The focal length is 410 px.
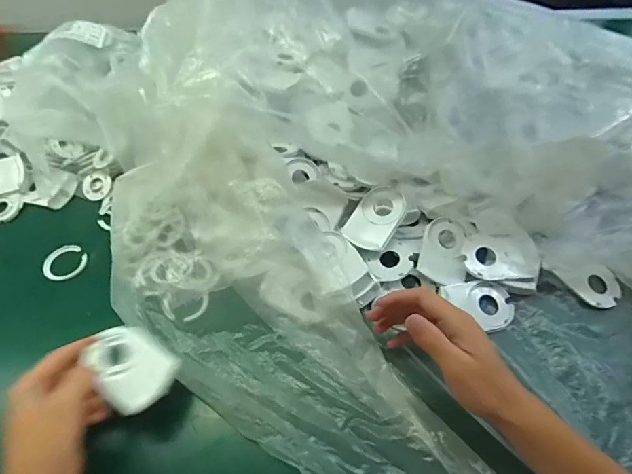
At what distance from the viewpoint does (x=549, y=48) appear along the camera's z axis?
518 mm

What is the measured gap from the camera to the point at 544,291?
48.2 centimetres

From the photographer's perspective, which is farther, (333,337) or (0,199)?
(0,199)

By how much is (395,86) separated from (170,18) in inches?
12.90

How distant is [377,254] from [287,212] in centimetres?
11.8

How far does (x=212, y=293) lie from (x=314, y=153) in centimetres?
23.0

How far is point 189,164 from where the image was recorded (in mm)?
488

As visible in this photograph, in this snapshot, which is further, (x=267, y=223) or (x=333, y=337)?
(x=267, y=223)

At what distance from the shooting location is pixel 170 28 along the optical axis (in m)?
0.559

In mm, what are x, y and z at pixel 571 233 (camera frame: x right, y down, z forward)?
(302, -4, 505)

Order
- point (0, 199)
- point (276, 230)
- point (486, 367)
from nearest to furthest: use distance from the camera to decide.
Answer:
point (486, 367) < point (276, 230) < point (0, 199)

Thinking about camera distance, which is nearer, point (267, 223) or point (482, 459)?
point (482, 459)

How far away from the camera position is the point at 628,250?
0.465 meters

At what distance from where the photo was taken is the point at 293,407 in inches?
15.96

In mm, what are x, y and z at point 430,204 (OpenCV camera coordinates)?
(141, -40, 519)

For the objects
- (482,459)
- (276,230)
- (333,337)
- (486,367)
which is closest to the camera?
(486,367)

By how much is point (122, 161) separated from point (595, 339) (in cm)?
60.9

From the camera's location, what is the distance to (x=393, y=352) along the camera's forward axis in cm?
43.9

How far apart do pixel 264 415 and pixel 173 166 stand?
29.7 centimetres

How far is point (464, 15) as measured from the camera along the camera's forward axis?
1.725ft

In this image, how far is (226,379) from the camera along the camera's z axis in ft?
1.364

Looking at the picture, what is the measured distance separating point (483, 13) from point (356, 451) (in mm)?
526

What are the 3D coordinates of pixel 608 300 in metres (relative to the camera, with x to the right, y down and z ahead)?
(0.324, 0.071, 0.475)
